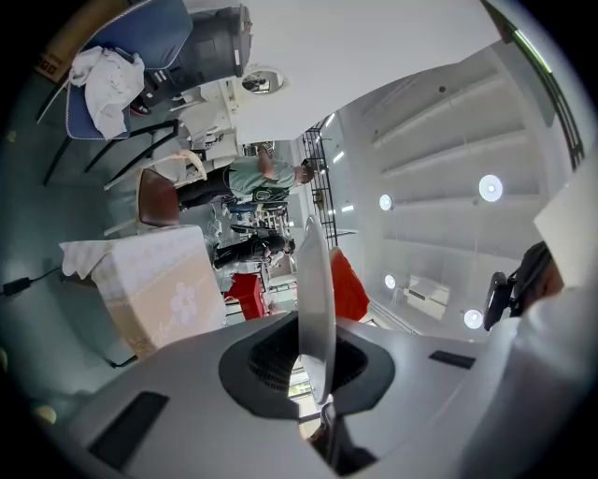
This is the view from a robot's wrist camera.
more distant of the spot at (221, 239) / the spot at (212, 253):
spot at (221, 239)
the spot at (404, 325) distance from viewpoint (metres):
3.59
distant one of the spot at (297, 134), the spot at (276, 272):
spot at (276, 272)
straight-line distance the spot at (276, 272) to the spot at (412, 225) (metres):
6.36
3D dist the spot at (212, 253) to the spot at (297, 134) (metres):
3.16
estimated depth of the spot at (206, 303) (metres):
0.64
